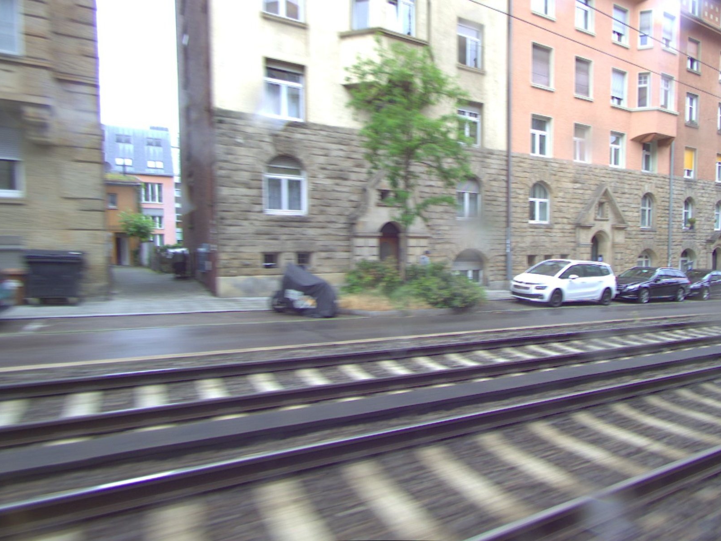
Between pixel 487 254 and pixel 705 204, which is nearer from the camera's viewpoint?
pixel 487 254

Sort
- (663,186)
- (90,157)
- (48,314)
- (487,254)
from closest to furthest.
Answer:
(48,314) → (90,157) → (487,254) → (663,186)

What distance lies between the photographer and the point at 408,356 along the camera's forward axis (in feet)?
24.5

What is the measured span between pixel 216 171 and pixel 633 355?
42.1ft

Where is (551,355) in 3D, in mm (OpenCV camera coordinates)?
(3462, 1473, 7799)

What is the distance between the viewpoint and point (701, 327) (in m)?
10.9

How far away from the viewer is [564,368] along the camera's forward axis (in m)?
6.73

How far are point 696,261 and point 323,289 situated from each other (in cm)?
2910

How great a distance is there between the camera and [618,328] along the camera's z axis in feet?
32.7

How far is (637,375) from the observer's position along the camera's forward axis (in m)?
6.19

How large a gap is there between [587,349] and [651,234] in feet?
74.0

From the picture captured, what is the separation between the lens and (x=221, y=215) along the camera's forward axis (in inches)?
589

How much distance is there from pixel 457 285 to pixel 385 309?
2512mm

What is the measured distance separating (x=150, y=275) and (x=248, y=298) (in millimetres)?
11155

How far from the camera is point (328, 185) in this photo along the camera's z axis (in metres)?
16.6

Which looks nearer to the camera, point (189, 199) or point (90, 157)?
point (90, 157)

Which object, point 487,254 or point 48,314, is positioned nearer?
point 48,314

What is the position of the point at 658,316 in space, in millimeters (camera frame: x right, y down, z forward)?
(8344, 1236, 11891)

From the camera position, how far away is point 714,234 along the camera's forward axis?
97.2ft

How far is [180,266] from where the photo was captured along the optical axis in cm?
2136

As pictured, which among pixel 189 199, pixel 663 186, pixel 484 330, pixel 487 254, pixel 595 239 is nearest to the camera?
pixel 484 330

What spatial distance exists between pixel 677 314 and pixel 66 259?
17.0m

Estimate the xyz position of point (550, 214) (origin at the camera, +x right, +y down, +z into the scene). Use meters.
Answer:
(9.71, -2.73, 22.04)
